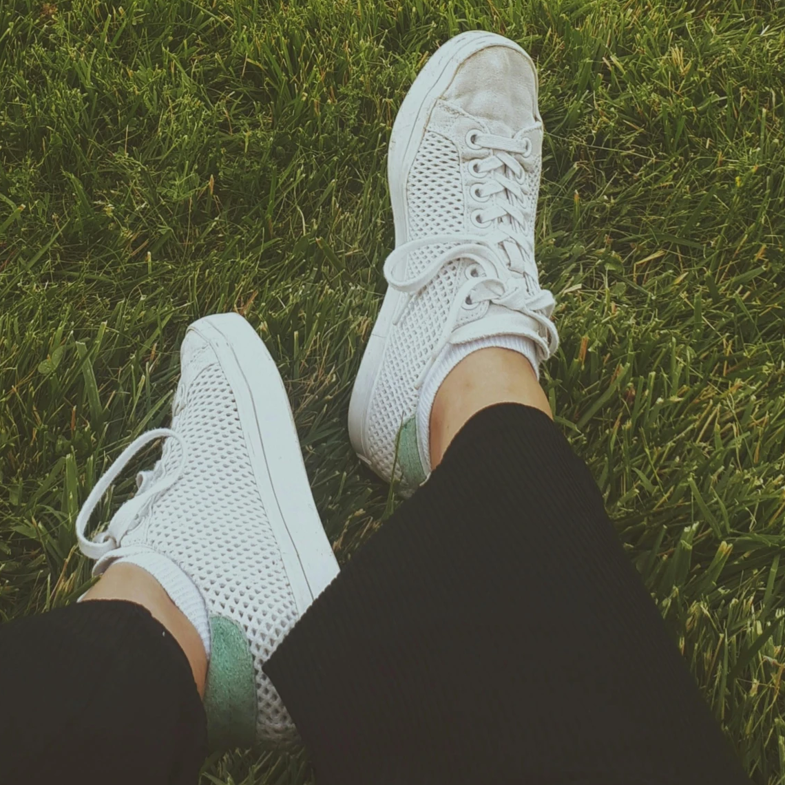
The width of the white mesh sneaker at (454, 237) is 0.079 metres.
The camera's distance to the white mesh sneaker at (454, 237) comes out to 0.607 metres.
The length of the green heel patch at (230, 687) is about 0.052 metres.
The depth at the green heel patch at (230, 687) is 0.437 metres.
